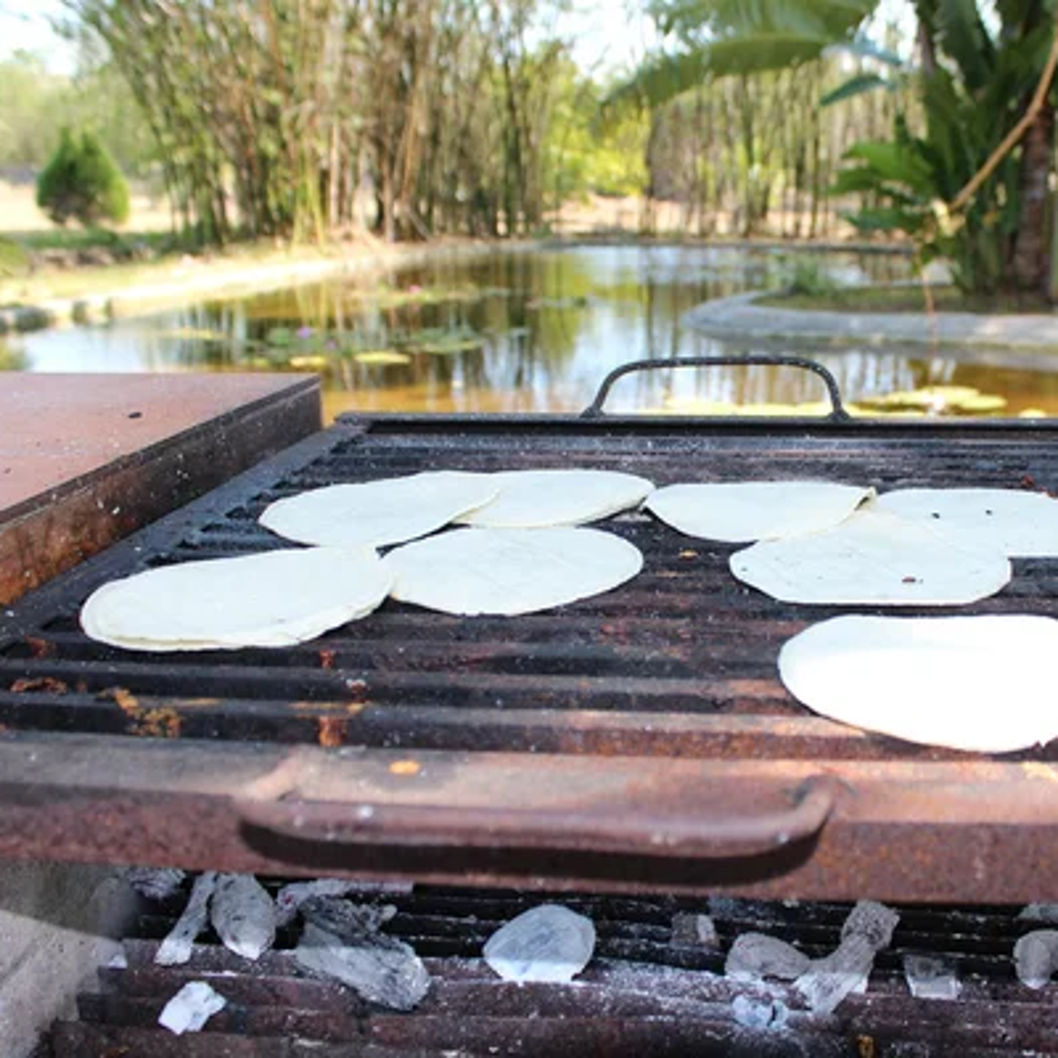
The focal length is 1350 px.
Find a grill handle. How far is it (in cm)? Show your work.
Location: (538, 823)
Edge pixels: (242, 818), (818, 829)
Size in pixels = √((818 − 242)² + (829 − 818)²) = 576 px
Actual size ≈ 17.7 cm
Depth = focal length × actual size / size in pixels = 1350 × 17.7 / 576 = 41.5 cm
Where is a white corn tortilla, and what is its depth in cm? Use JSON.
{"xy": [958, 678], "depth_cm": 50.4}
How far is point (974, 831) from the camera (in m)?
0.429
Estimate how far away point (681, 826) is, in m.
0.414
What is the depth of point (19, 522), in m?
0.585
